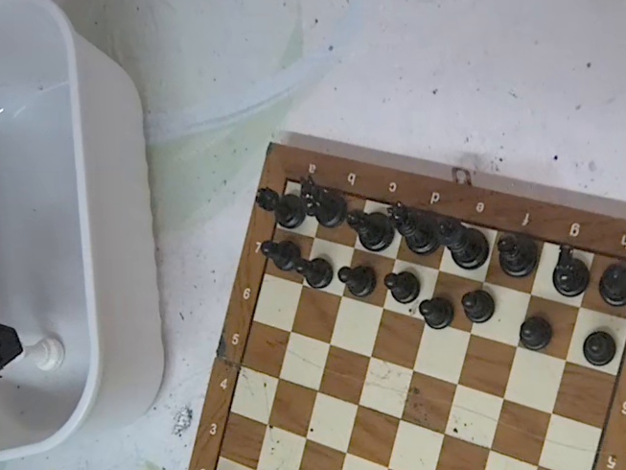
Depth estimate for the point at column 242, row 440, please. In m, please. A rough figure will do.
0.37
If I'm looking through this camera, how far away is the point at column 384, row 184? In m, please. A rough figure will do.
0.36
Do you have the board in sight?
yes
